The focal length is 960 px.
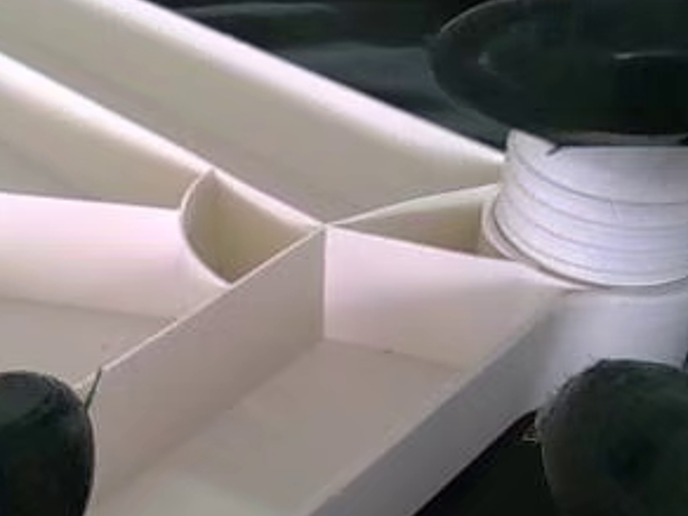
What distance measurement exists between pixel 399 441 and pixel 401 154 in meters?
0.11

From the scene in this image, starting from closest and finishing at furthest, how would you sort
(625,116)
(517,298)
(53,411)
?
(53,411), (625,116), (517,298)

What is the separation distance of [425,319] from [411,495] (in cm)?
4.8

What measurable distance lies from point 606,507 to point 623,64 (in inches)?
4.00

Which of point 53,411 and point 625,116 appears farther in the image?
point 625,116

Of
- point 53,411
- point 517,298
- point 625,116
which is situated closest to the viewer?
point 53,411

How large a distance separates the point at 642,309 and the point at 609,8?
0.295 feet

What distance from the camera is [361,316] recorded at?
248 mm

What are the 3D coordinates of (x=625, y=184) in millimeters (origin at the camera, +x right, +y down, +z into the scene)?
(61, -15, 219)

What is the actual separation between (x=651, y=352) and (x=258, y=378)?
9.9 cm

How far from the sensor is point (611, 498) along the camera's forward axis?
0.295ft

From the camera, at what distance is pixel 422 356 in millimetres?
248

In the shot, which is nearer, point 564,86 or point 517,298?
point 564,86

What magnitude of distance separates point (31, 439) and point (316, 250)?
0.16 m

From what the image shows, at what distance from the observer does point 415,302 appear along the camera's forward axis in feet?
0.80

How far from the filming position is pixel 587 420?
9.5 cm

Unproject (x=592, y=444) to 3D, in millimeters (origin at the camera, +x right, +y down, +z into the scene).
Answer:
(24, 18, 94)

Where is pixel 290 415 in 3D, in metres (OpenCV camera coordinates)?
(-0.013, 0.038, 0.230)

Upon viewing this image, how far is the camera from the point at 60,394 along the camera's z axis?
91 mm

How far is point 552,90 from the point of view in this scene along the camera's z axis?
0.18 m

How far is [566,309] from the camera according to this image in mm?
238

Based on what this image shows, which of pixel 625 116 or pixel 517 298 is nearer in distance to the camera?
pixel 625 116

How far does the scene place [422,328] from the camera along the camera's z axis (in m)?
0.24
